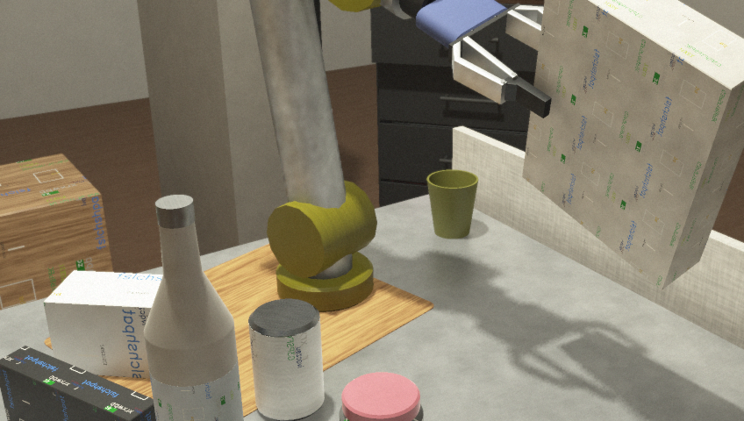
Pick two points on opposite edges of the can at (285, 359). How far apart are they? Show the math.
Actual span ≈ 7.1 cm
Opposite edges: (252, 361), (321, 358)
Apparent span = √((321 − 252)² + (361 − 358)²) = 69 px
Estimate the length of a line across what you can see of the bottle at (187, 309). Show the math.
Actual span ≈ 6.2 cm
Opposite edges: (149, 313), (225, 306)
Apparent span = √((225 − 149)² + (313 − 306)²) = 76 px
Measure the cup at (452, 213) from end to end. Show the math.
Actual span ≈ 10.8 cm
Opposite edges: (452, 169), (452, 239)
Apparent span = 239 − 169 = 70 px
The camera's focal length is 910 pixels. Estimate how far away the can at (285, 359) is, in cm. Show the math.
Depth = focal length × actual span / apparent span = 910 × 7.1 / 69 = 93.6 cm
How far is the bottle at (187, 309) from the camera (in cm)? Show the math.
Depth = focal length × actual span / apparent span = 910 × 6.2 / 76 = 74.2 cm
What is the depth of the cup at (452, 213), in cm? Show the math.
Depth = focal length × actual span / apparent span = 910 × 10.8 / 70 = 140.4 cm
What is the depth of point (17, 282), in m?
2.18
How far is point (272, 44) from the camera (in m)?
1.07
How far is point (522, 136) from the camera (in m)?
2.31
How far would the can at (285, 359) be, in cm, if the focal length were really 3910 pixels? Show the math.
Depth = focal length × actual span / apparent span = 3910 × 7.1 / 69 = 402.3 cm
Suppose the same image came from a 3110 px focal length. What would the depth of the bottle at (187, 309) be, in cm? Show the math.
Depth = focal length × actual span / apparent span = 3110 × 6.2 / 76 = 253.7 cm
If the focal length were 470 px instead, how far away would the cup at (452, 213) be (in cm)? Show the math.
Depth = focal length × actual span / apparent span = 470 × 10.8 / 70 = 72.5 cm
